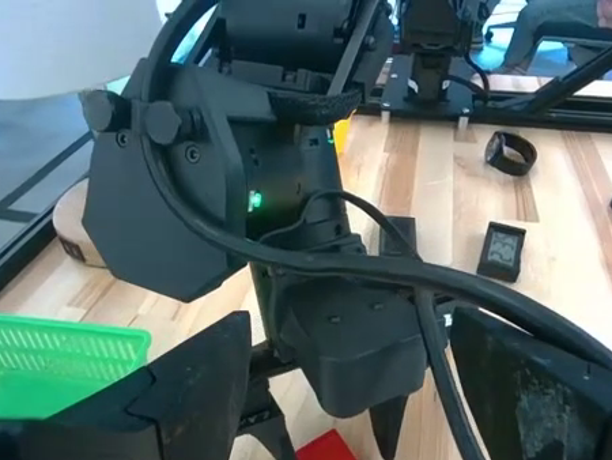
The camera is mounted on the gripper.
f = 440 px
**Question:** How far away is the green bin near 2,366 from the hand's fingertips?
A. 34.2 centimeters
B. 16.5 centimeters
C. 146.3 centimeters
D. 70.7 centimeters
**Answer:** A

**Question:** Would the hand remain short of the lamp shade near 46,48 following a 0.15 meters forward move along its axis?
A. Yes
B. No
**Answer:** A

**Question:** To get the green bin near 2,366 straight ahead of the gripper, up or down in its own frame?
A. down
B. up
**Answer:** A

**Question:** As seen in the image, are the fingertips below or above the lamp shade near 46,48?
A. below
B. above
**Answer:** A

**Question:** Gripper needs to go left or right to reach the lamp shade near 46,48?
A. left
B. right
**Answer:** A

